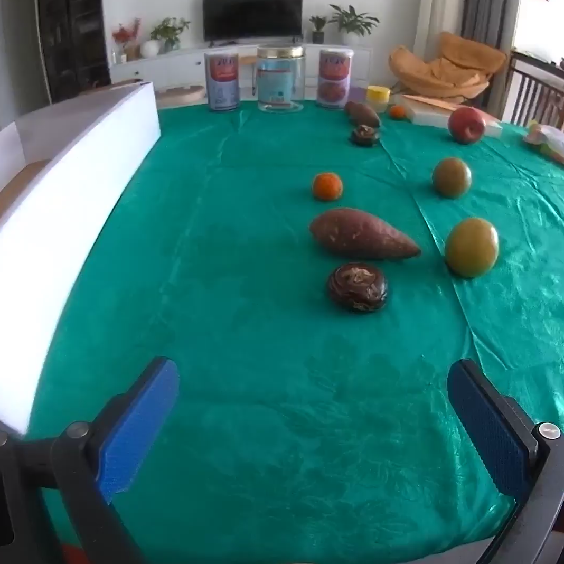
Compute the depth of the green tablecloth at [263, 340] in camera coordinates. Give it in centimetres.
Roughly 21.7 cm

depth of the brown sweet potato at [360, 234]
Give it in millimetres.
Roughly 255 mm

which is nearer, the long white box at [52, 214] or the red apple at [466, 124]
The long white box

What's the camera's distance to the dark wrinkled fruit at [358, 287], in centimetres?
Roughly 22.8 cm

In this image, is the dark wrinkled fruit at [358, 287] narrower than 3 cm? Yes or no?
No

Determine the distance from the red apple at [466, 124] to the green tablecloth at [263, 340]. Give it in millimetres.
Roughly 490 mm

